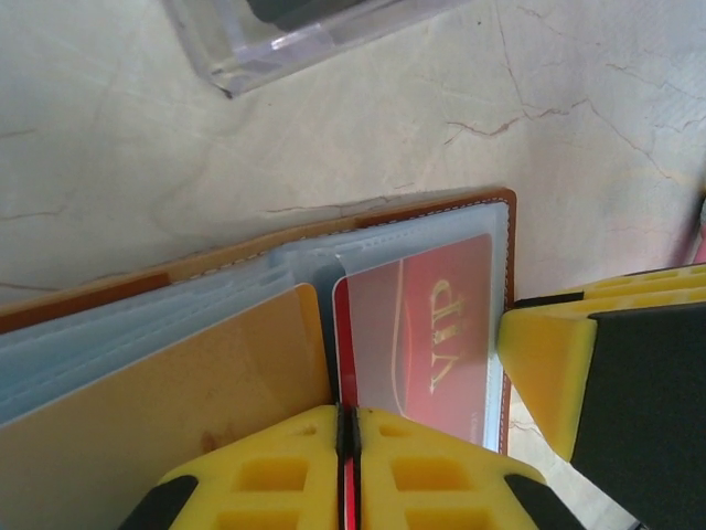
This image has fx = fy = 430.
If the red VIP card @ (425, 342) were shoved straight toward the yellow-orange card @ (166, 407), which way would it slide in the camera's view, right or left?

Left.

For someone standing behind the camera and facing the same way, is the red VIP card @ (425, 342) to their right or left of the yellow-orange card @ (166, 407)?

Right.

